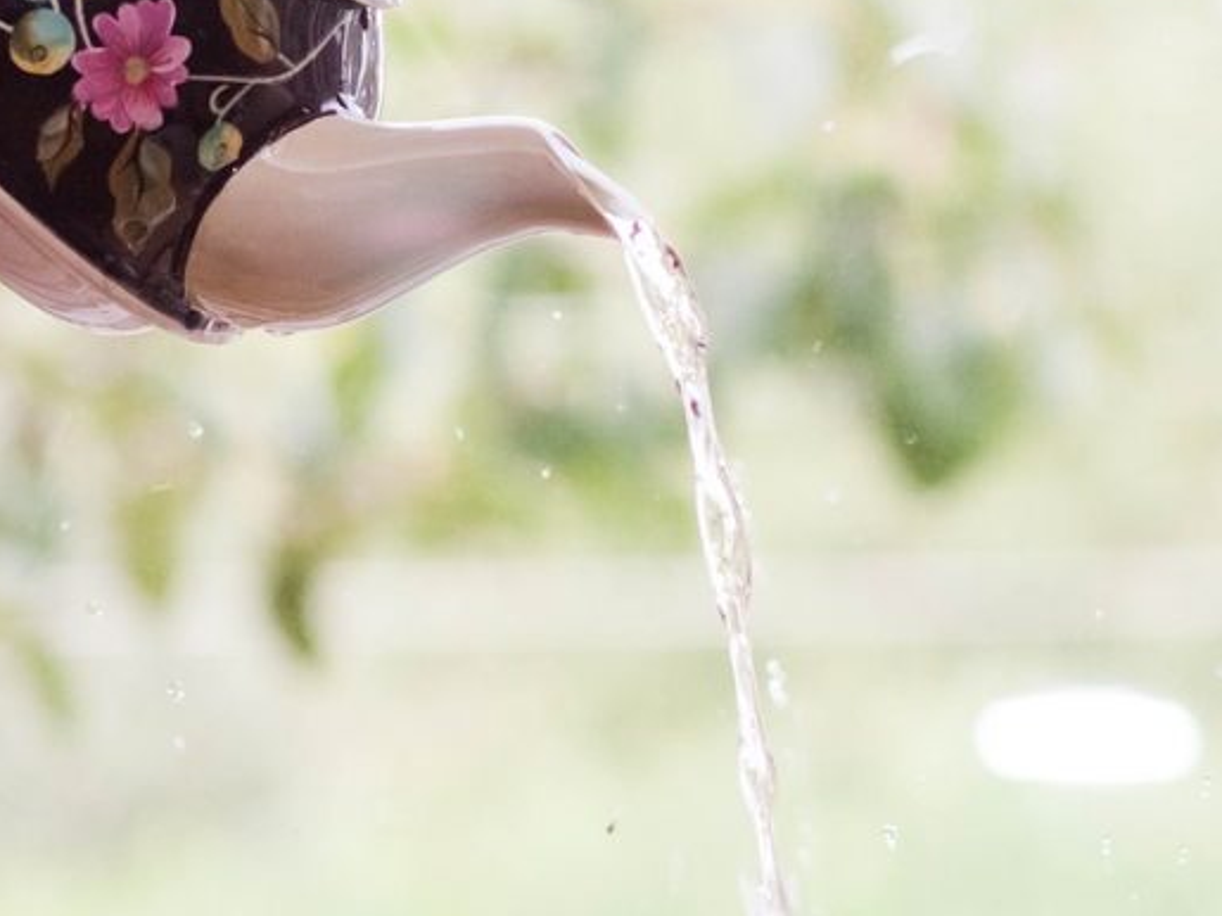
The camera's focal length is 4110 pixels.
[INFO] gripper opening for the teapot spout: 1.6 in.
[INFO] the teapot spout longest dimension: 3.5 in.
